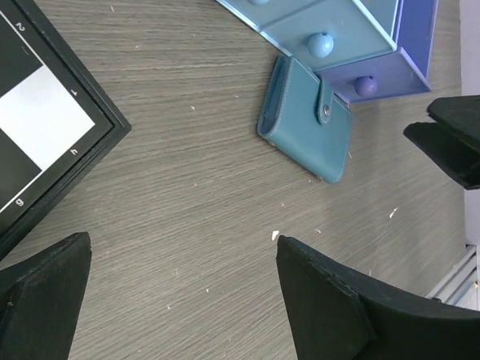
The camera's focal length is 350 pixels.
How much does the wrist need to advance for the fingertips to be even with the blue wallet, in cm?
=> 15.1
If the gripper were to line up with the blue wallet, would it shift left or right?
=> right
